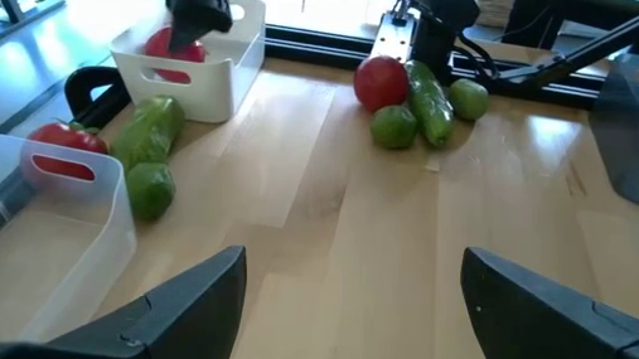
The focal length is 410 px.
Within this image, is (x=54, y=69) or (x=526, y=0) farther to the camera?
(x=54, y=69)

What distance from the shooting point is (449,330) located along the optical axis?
0.314m

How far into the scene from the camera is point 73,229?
0.361 m

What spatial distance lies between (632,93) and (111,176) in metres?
0.532

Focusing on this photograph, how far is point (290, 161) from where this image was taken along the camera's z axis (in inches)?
17.62

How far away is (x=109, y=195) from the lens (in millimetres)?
342

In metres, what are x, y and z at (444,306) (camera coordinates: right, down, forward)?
(0.102, 0.104, 0.329)

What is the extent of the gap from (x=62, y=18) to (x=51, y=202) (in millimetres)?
2932

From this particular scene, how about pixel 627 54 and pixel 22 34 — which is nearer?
pixel 627 54

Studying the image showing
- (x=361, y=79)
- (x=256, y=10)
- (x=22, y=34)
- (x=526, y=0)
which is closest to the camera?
(x=361, y=79)

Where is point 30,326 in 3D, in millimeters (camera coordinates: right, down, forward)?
(-176, 90, 244)

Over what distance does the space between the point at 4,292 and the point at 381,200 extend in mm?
331

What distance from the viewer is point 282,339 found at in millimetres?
302

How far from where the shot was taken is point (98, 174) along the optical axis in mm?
329

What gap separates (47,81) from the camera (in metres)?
2.148

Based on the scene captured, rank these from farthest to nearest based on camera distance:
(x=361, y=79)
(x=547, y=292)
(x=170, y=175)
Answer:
(x=361, y=79) → (x=170, y=175) → (x=547, y=292)

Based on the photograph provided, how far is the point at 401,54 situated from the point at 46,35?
8.888ft

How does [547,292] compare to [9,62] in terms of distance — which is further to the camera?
[9,62]

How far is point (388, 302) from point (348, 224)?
0.285 feet

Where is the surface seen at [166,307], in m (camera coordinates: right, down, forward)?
(-0.026, 0.022, 0.068)

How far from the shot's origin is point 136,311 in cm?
6.6

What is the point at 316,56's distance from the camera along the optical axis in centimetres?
60.0

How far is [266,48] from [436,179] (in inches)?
12.87
